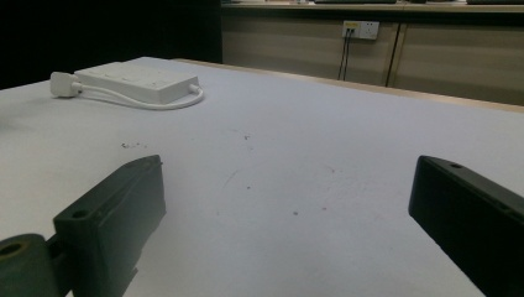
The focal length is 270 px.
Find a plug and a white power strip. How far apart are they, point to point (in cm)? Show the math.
Plug: pixel (64, 81), depth ≈ 40.4 cm
White power strip: pixel (155, 86), depth ≈ 38.3 cm
Offset in the image plane ≈ 14.6 cm
Depth offset = 40.4 - 38.3 = 2.1 cm
Total distance = sqrt(offset in the image plane^2 + depth offset^2) = sqrt(14.6^2 + 2.1^2) = 14.8 cm
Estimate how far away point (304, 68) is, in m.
1.579
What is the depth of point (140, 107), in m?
0.376
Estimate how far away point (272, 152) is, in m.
0.267
